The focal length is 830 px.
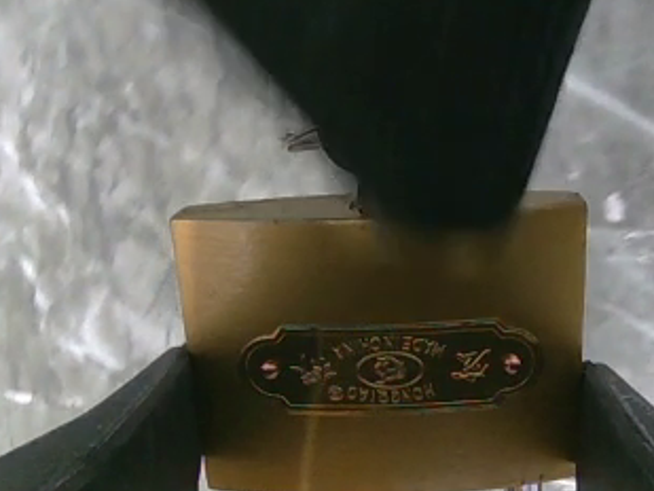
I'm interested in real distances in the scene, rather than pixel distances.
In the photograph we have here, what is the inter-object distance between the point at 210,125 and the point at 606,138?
0.120m

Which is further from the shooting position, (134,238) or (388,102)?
(134,238)

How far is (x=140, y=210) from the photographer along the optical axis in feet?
0.877

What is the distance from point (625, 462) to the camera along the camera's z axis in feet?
0.338

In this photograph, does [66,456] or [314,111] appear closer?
[314,111]

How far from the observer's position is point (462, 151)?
79 millimetres

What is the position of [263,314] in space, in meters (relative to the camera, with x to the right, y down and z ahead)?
(-0.010, 0.011, 0.135)

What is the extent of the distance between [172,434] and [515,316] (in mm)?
55

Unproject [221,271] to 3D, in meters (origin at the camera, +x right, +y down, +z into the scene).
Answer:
(-0.016, 0.004, 0.136)

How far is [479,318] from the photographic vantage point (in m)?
0.131

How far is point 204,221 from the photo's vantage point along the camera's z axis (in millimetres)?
136

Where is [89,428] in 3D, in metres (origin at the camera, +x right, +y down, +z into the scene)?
(-0.031, 0.024, 0.112)

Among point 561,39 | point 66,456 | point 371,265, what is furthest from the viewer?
point 371,265

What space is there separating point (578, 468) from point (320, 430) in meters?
0.045

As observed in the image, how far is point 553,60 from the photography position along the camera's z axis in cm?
7.4

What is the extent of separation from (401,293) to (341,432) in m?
0.026

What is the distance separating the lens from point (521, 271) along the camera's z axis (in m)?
0.129

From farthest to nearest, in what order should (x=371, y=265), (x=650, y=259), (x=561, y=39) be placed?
1. (x=650, y=259)
2. (x=371, y=265)
3. (x=561, y=39)

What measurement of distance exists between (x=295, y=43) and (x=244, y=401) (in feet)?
0.262

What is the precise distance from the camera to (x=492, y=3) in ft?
0.232

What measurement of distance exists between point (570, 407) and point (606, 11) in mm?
146

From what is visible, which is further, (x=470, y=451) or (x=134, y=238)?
(x=134, y=238)

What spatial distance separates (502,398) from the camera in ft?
0.438
